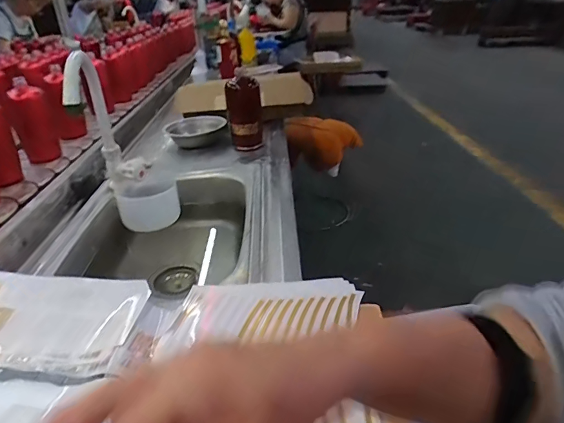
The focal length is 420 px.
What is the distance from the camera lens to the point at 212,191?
0.882 meters

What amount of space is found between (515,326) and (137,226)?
0.725 m

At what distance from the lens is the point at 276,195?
0.793 meters

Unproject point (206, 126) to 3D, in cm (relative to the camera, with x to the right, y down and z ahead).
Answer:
(-21.0, -23.9, 117.4)

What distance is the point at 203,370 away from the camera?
18.9 cm

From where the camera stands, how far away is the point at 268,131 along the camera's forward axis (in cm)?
113.6

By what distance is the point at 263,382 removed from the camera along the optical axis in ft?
0.651

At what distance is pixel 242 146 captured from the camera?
105.2 centimetres

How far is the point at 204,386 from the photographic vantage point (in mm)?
188

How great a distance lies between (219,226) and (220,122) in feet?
1.218

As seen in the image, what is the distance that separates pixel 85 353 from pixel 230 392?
0.345 meters

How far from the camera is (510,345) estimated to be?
0.265 meters

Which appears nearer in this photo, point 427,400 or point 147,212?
point 427,400

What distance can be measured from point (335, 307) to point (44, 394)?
322 millimetres

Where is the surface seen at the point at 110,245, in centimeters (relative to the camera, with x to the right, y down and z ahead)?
(-33.9, 6.7, 83.2)

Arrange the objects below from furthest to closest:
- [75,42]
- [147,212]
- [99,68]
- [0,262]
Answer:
[75,42] → [99,68] → [147,212] → [0,262]

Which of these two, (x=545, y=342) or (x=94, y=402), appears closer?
(x=94, y=402)

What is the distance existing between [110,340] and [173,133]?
0.739 m

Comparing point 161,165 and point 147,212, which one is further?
point 161,165

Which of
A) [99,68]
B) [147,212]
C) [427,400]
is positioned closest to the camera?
[427,400]

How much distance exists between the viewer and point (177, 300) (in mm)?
727

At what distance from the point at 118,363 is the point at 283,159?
62.5 cm

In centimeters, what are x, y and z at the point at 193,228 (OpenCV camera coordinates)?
(-18.7, 3.6, 89.3)
